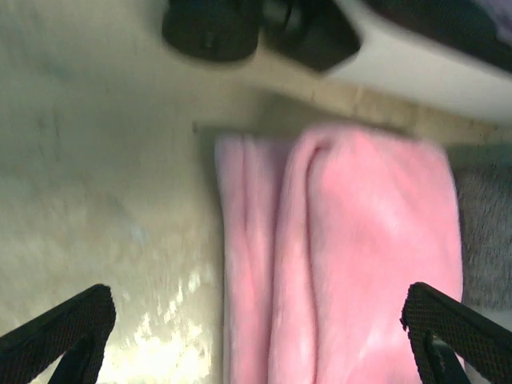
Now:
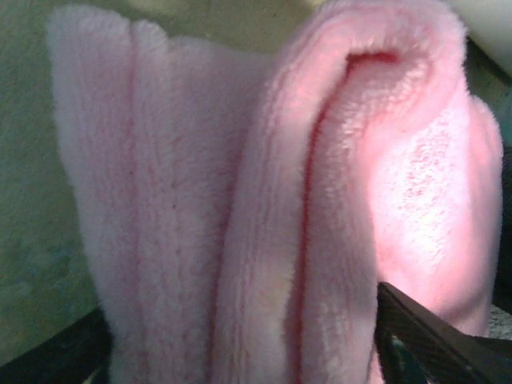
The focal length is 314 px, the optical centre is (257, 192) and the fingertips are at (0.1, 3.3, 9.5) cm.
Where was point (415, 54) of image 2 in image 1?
[332, 146]
